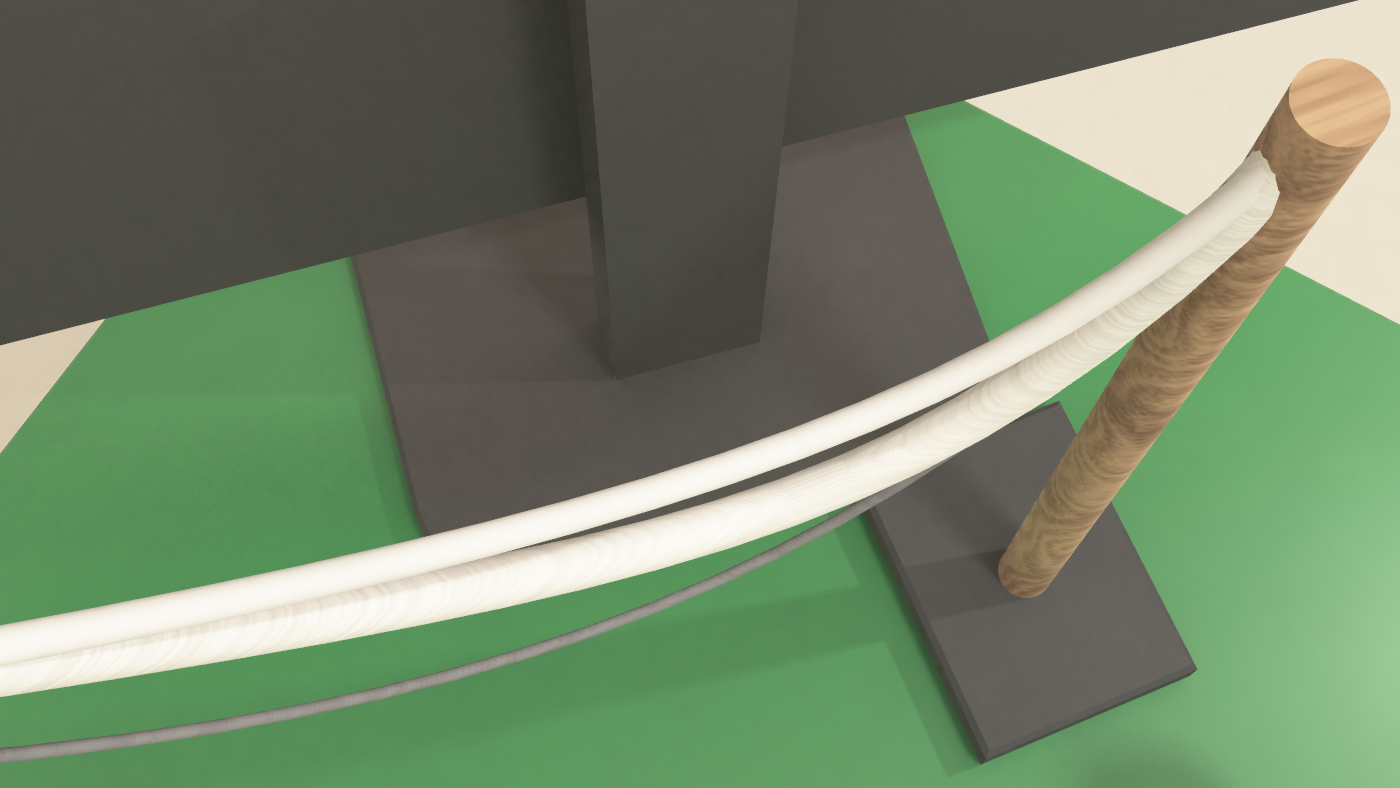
1. Please tell me whether the monitor at (x=521, y=120) or pixel (x=1241, y=134) is farther from the camera.
pixel (x=1241, y=134)
2. How long would a straight line from pixel (x=1145, y=400) to the monitor at (x=521, y=120) be (centimetres)?
about 19.7 cm
3. Depth to pixel (x=78, y=502), please. (in centimetres)
about 66.1 cm
4. Looking at this photo, what's the depth of pixel (x=86, y=349) (centimetres)?
about 68.2 cm
